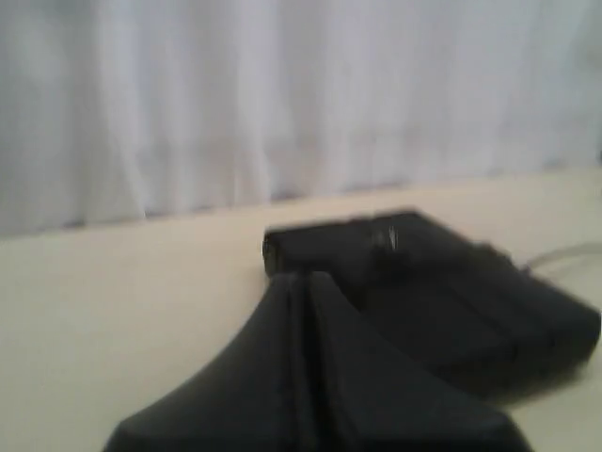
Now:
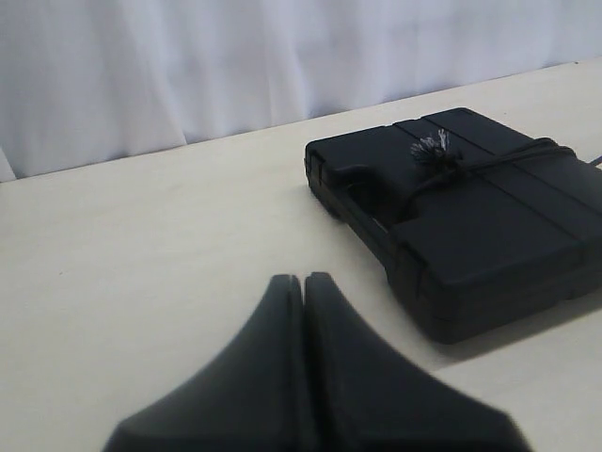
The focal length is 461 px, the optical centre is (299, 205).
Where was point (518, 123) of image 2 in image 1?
[462, 226]
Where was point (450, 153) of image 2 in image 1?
[398, 251]
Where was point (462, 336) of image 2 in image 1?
hidden
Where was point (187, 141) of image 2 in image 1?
[147, 216]
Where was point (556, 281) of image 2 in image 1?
[492, 382]
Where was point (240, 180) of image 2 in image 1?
[196, 259]
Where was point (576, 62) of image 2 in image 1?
[515, 174]
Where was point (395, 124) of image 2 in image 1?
[350, 221]
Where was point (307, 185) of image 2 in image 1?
[262, 267]
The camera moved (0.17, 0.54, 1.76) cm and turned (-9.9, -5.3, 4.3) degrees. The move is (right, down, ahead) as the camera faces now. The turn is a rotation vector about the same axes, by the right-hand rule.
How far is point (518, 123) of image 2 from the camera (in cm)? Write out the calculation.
Match in image 1: (462, 226)
Lens distortion: small
Without the rotation = (462, 226) rotated by (9.9, 5.3, -4.3) degrees = (512, 131)
Parallax in y = 131 - 123 = 8 px, too small to triangulate
Estimated depth ≈ 63.5 cm
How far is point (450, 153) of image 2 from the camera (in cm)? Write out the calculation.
Match in image 1: (398, 251)
Lens distortion: small
Without the rotation = (398, 251) rotated by (9.9, 5.3, -4.3) degrees = (444, 162)
Parallax in y = 162 - 153 = 9 px, too small to triangulate
Estimated depth ≈ 40.7 cm
